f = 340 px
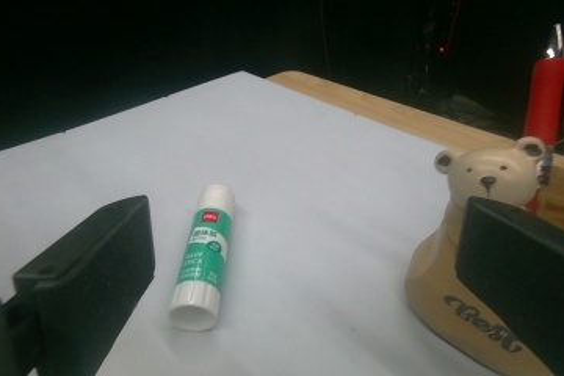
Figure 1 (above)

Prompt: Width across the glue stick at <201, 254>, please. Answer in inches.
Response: Approx. 0.9 inches

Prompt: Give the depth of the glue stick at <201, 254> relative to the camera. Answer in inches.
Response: Approx. 7.5 inches

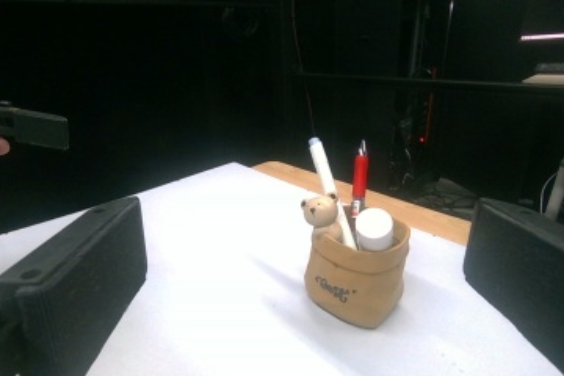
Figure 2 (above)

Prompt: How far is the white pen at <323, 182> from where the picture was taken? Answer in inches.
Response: Approx. 12.0 inches

